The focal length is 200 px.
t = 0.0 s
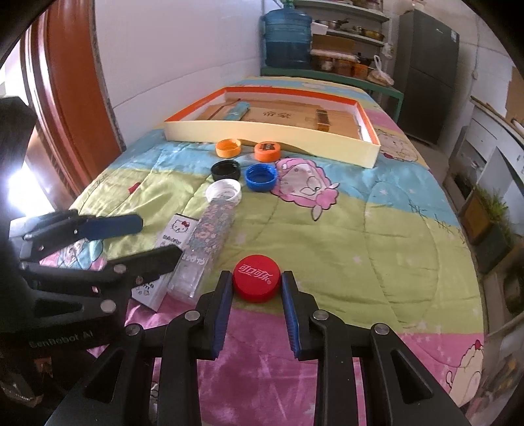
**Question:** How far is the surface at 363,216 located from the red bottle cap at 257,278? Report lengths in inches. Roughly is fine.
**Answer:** About 5 inches.

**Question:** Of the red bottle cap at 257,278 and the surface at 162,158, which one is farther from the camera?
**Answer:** The surface at 162,158.

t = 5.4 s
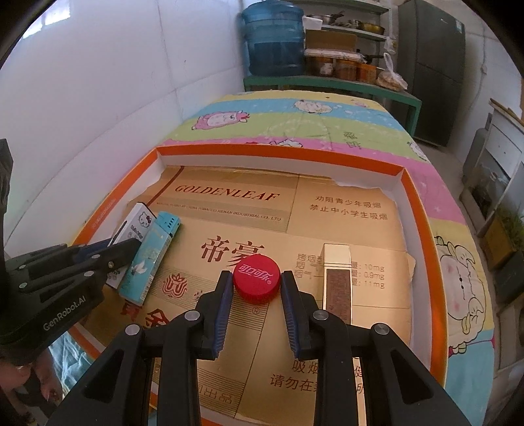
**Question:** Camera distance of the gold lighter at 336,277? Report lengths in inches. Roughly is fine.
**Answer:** About 4 inches.

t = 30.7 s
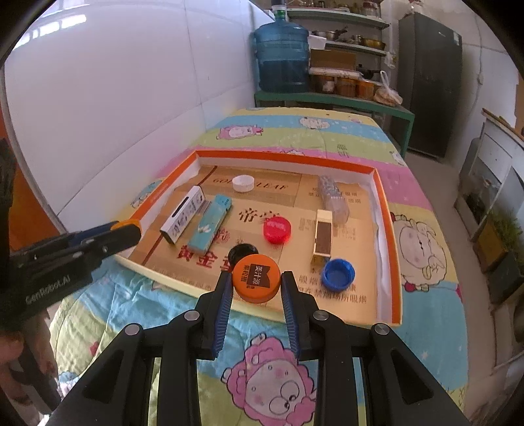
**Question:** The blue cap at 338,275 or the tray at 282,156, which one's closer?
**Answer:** The blue cap.

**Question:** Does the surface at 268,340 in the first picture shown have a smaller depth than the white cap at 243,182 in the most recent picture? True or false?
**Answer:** True.

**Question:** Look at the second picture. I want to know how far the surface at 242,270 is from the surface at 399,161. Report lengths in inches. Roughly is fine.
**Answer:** About 11 inches.

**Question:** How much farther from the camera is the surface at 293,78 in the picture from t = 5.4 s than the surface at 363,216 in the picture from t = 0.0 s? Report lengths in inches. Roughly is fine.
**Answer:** 20 inches.

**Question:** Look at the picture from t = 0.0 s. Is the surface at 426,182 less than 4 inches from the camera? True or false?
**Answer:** False.

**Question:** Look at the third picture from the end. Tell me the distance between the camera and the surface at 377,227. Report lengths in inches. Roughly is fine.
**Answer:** About 6 inches.

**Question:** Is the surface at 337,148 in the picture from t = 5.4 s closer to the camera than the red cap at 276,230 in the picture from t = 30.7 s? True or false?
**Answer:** False.

